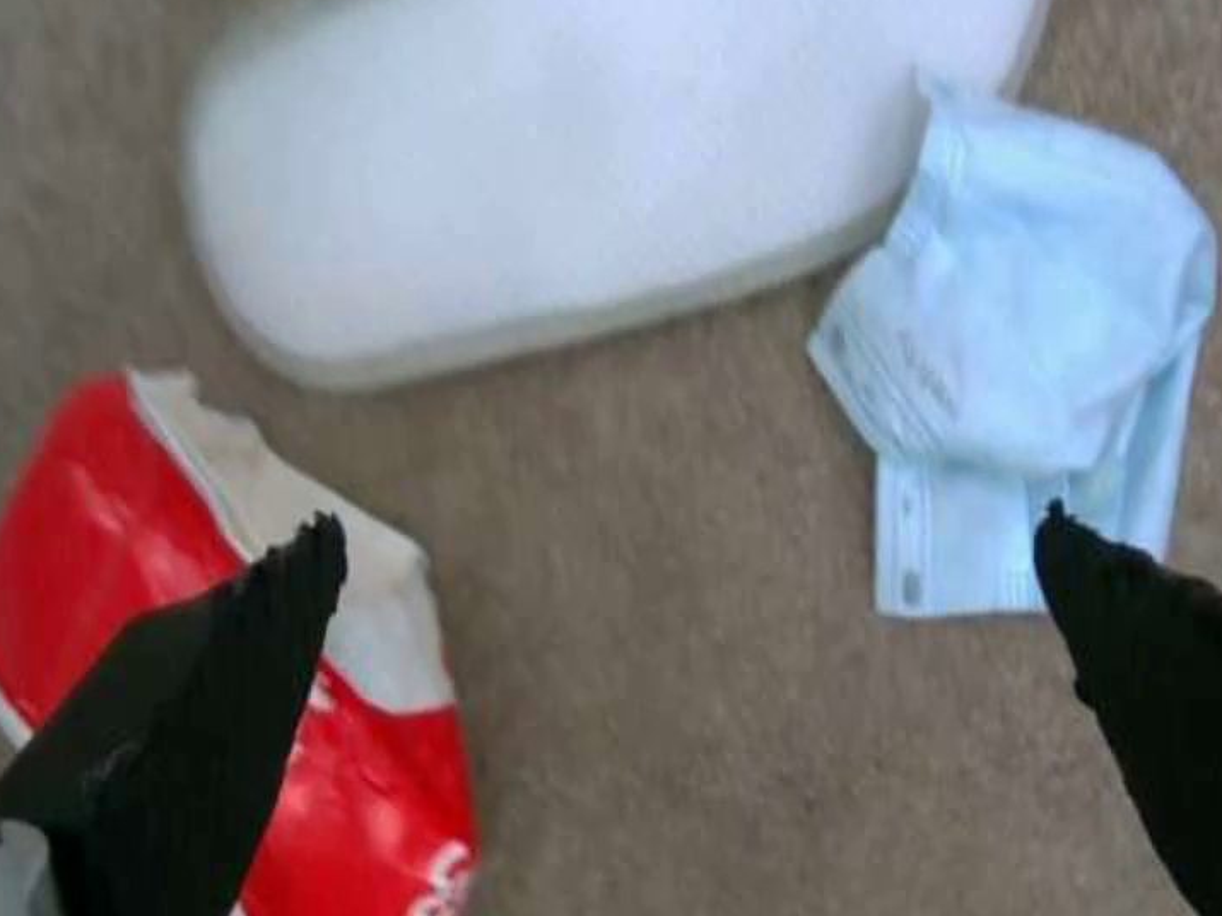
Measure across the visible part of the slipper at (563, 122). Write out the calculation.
True size ≈ 26.7 cm
Opposite edges: (186, 211), (1044, 9)
Apparent size = √((1044 - 186)² + (211 - 9)²) = 881 px
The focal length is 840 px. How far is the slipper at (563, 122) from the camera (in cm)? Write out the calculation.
Depth = focal length · true size / apparent size = 840 · 26.7 / 881 = 25.5 cm
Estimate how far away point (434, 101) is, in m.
0.242
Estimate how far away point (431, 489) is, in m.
0.258
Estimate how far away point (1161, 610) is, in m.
0.098
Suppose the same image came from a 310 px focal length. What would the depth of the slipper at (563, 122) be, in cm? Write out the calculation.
Depth = focal length · true size / apparent size = 310 · 26.7 / 881 = 9.4 cm
